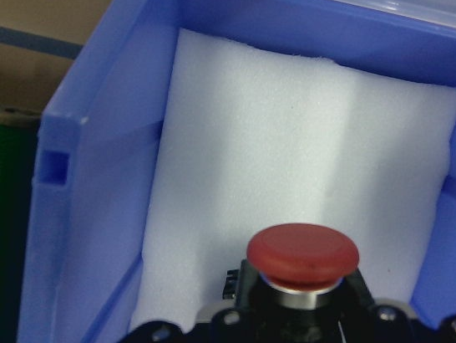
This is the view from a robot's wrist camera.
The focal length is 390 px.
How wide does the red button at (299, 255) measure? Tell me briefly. Maybe 3.9 cm.
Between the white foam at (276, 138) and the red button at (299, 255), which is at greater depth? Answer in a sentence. The farther one is the white foam.
